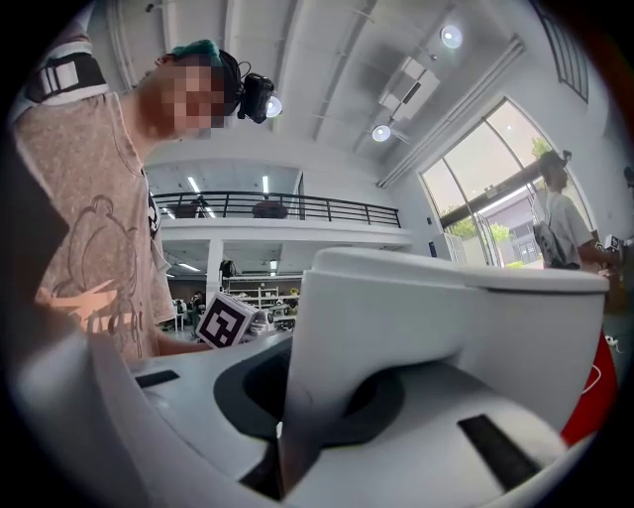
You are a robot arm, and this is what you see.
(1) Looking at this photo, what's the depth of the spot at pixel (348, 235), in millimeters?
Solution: 3621 millimeters.
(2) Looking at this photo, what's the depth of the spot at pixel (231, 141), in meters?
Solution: 3.458 meters.
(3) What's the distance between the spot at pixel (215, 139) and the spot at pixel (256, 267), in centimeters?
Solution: 449.0 centimeters.
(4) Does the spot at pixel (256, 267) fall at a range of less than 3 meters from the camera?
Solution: No.
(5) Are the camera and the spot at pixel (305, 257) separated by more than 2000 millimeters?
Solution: Yes.
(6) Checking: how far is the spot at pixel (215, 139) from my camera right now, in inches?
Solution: 130.6 inches.
